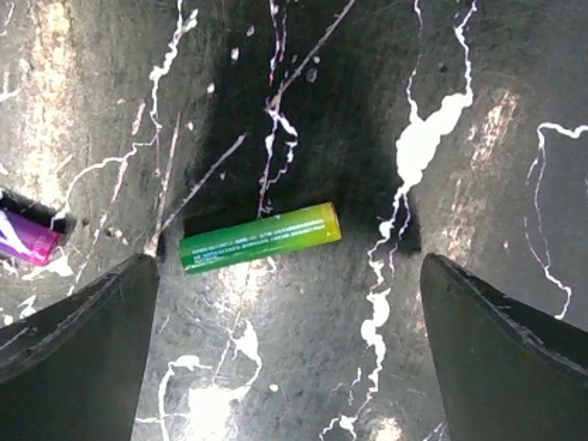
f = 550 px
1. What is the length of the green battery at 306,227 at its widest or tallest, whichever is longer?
About 4.4 cm.
